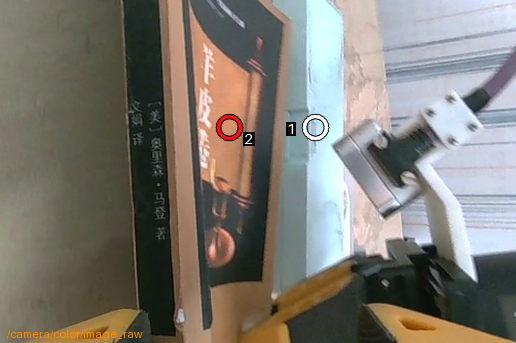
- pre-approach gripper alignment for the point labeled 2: 0.011 m to the left, then 0.008 m up
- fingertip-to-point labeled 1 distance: 0.191 m
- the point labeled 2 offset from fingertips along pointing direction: 0.102 m
